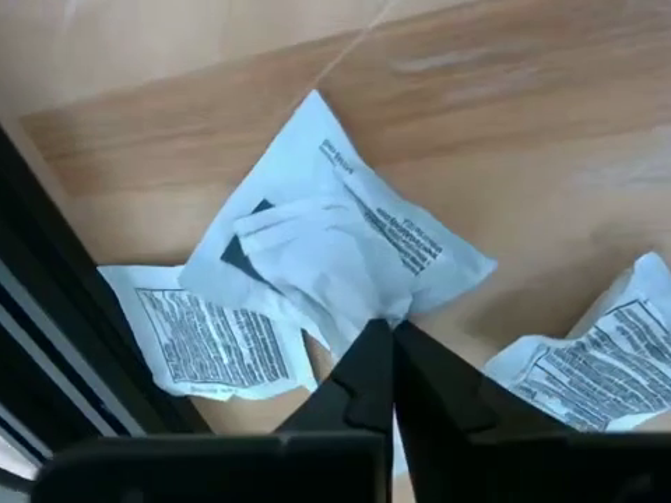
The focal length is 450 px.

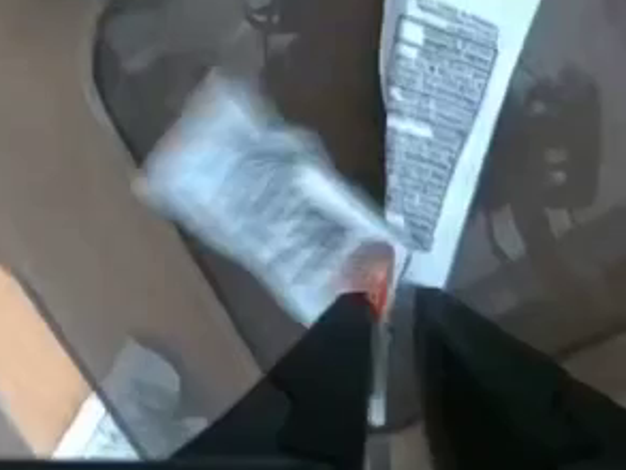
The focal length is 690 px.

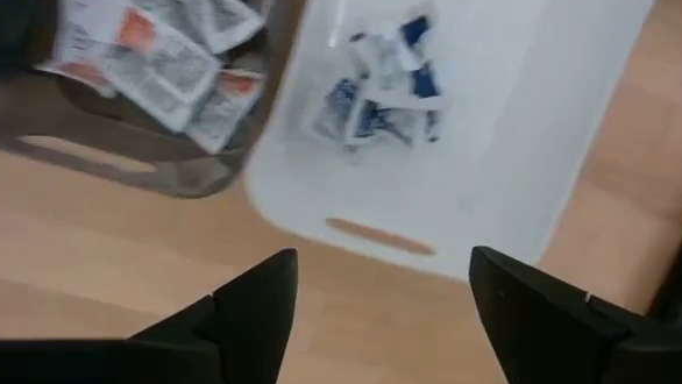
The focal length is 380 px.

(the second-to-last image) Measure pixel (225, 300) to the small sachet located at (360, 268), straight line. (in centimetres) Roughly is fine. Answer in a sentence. Measured in 3D, the distance from pixel (225, 300) to the small sachet located at (360, 268) is 4 centimetres.
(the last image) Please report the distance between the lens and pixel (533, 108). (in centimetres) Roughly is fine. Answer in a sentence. Seen from the camera, pixel (533, 108) lies at a depth of 23 centimetres.
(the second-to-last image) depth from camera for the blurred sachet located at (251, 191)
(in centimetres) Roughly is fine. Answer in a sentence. The blurred sachet located at (251, 191) has a depth from the camera of 14 centimetres.
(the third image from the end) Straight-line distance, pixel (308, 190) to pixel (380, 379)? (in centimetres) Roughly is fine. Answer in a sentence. A straight line from pixel (308, 190) to pixel (380, 379) would be 4 centimetres long.
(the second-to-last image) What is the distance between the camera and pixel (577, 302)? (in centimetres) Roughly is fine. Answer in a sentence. The camera sees pixel (577, 302) at a depth of 16 centimetres.
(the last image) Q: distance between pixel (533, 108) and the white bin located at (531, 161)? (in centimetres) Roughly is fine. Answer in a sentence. The Euclidean distance from pixel (533, 108) to the white bin located at (531, 161) measures 3 centimetres.
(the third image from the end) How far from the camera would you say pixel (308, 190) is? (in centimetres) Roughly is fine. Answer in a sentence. The z-distance from the camera to pixel (308, 190) is 10 centimetres.
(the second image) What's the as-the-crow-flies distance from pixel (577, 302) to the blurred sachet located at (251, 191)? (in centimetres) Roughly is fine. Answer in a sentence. A straight line from pixel (577, 302) to the blurred sachet located at (251, 191) would be 8 centimetres long.
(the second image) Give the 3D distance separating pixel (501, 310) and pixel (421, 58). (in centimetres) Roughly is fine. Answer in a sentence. From pixel (501, 310) to pixel (421, 58) it is 6 centimetres.
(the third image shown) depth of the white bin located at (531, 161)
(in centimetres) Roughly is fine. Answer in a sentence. Along the camera's viewing axis, the white bin located at (531, 161) is 24 centimetres out.
